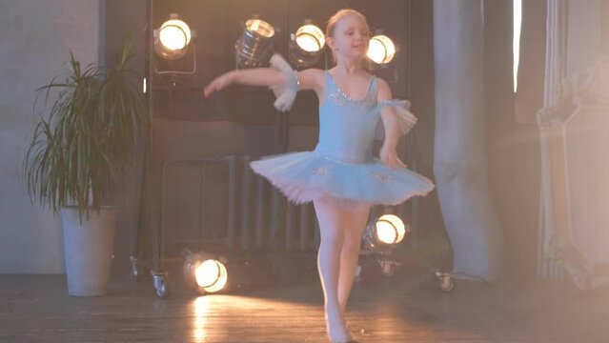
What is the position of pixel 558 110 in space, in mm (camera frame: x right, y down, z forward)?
(1352, -323, 4223)

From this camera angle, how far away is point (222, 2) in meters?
4.89

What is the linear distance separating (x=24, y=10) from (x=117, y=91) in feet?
4.16

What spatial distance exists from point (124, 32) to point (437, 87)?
185cm

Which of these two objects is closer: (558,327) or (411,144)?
(558,327)

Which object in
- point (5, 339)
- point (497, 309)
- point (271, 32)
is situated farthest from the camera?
point (271, 32)

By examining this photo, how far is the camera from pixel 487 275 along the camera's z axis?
4453 mm

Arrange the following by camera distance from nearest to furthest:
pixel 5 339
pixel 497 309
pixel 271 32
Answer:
pixel 5 339, pixel 497 309, pixel 271 32

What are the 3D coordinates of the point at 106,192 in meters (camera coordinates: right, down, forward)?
(-0.96, 0.10, 3.84)

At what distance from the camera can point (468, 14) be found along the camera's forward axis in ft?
14.9

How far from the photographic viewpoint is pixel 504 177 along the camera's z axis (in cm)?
491

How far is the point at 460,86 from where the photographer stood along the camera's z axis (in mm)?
4555

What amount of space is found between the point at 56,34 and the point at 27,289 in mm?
1594

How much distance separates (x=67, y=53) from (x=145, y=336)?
8.22 feet

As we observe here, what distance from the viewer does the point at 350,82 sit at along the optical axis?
265cm

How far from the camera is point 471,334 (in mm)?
2793

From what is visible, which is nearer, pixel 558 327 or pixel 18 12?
pixel 558 327

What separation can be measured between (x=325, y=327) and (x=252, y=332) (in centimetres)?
29

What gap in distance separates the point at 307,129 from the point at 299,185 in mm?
2609

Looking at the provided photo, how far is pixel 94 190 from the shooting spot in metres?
3.73

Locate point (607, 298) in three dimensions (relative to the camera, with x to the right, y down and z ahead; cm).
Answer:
(147, 62, 385)

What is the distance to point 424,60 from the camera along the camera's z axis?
16.9 ft

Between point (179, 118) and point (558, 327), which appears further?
point (179, 118)
